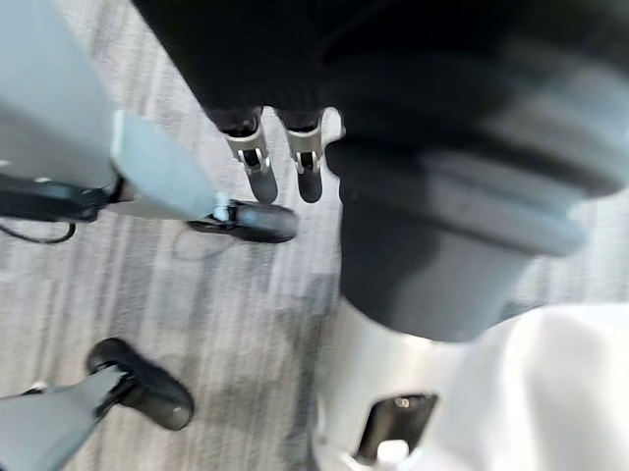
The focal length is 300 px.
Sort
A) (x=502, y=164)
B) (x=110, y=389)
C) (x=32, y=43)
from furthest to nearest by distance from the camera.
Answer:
(x=110, y=389) > (x=32, y=43) > (x=502, y=164)

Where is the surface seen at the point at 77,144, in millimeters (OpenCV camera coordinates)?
(-143, -58, 174)

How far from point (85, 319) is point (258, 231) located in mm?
372

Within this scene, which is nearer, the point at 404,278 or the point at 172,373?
the point at 404,278

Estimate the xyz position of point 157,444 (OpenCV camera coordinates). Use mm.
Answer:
(-304, 368, 549)

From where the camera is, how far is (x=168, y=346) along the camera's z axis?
0.558 m

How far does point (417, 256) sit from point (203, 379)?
599mm

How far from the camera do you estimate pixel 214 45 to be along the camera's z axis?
63 mm

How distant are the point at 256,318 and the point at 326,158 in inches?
20.95

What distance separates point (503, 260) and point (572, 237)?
0.051ft

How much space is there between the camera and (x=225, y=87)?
2.96 inches

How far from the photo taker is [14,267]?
1.810 feet

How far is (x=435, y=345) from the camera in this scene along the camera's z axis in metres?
0.076

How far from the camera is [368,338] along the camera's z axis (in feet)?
0.262

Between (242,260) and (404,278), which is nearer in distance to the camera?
(404,278)

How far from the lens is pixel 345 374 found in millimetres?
88

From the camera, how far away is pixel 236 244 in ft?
1.864

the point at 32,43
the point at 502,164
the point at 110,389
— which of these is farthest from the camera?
the point at 110,389

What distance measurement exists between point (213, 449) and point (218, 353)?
0.578 feet

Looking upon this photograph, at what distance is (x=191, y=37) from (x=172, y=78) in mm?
603

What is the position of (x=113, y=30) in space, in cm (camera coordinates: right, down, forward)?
(-38.2, -39.1, 54.0)

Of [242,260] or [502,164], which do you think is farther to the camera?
[242,260]

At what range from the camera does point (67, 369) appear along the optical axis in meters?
0.552
